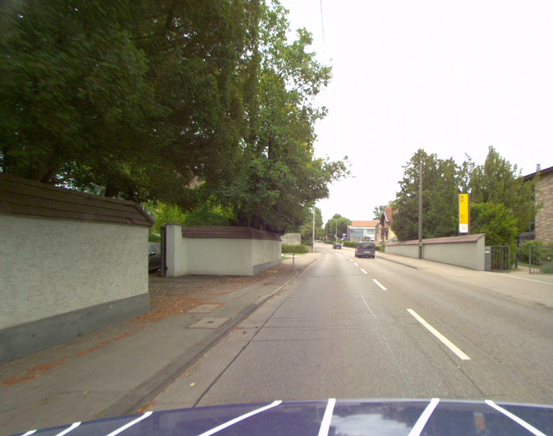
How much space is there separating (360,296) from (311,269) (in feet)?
35.5

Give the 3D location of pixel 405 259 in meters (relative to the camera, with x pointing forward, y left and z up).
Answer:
(28.54, -12.99, -4.05)

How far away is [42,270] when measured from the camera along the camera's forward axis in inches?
187

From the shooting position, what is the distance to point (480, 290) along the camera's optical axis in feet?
32.2

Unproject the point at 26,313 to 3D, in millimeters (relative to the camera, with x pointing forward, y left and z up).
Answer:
(4476, 3110, -1251)

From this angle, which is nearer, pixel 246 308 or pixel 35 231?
pixel 35 231

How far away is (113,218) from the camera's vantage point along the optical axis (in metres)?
6.24

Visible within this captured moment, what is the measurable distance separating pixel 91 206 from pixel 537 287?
45.1 ft

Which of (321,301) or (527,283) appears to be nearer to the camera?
(321,301)

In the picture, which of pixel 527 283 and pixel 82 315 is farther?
pixel 527 283

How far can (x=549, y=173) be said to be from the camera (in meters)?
24.9

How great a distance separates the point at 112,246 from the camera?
19.7 feet

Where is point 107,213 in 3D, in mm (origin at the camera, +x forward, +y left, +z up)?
(6171, 2924, 47)

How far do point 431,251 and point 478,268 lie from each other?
9001 mm

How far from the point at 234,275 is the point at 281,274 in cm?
268

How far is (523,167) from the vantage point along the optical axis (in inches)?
799

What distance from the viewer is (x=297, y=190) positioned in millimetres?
14228

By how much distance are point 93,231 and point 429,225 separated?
3527 centimetres

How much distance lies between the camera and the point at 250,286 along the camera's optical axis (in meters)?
12.2

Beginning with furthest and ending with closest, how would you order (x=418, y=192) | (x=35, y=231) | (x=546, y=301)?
(x=418, y=192) → (x=546, y=301) → (x=35, y=231)

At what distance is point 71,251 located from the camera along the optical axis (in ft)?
17.0

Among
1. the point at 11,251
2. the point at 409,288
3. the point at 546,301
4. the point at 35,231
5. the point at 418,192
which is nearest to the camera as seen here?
the point at 11,251

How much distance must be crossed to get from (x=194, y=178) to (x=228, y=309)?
10.4 ft
